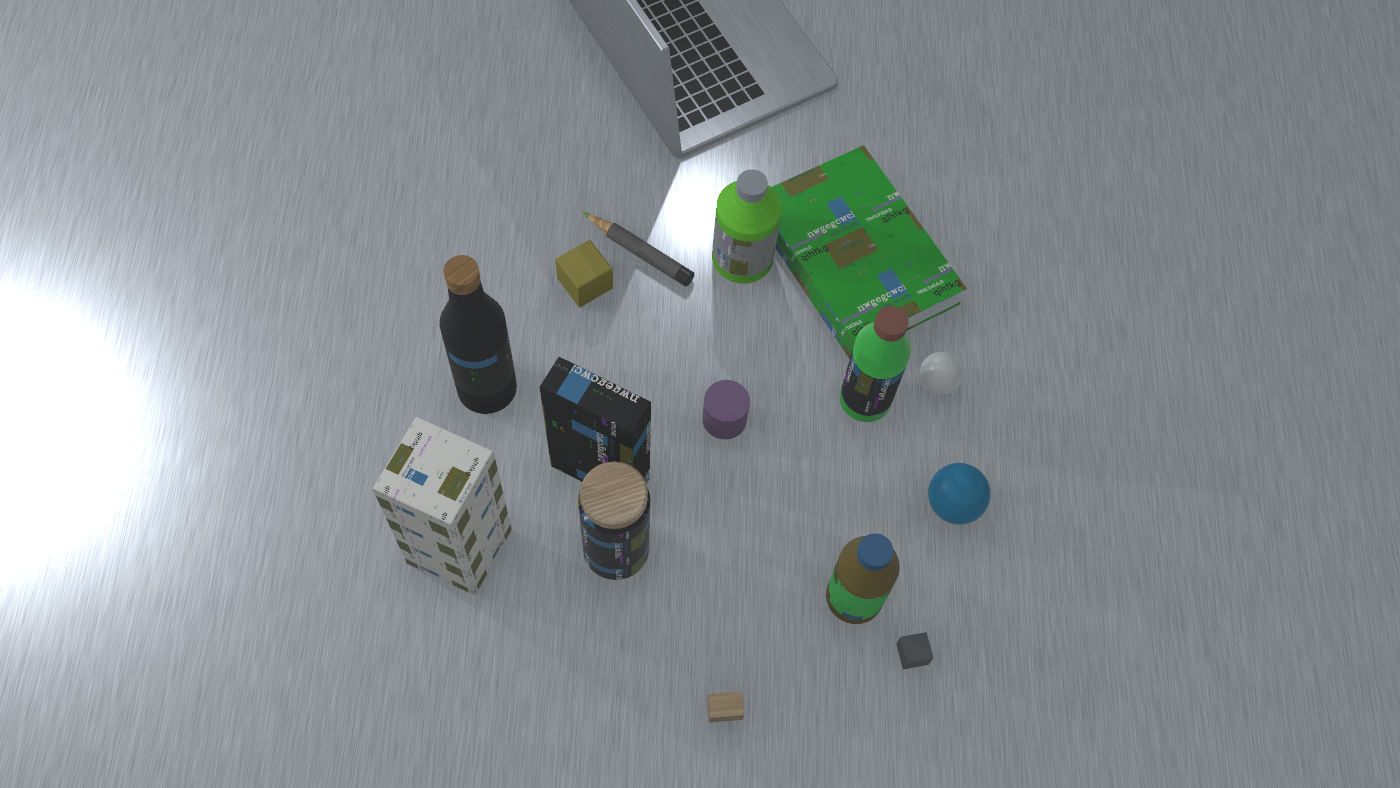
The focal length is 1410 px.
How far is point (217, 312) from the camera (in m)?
1.441
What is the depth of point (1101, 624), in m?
1.337
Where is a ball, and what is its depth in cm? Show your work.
Location: (959, 493)
Opposite edges: (928, 494), (990, 494)
Size in the image = 990 - 928 = 62 px
Physical size: about 5.8 cm
Distance = focal length * physical size / size in the image = 1410 * 5.8 / 62 = 131.9 cm
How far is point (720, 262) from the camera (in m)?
1.464
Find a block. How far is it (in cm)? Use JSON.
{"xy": [914, 650], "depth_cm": 129.3}
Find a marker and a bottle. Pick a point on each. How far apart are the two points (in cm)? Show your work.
Marker: pixel (643, 250), depth: about 147.4 cm
Bottle: pixel (476, 340), depth: about 127.2 cm
Offset in the image plane: about 17.5 cm
Depth offset = 147.4 - 127.2 = 20.2 cm
Straight-line distance = sqrt(offset in the image plane^2 + depth offset^2) = sqrt(17.5^2 + 20.2^2) = 26.7 cm
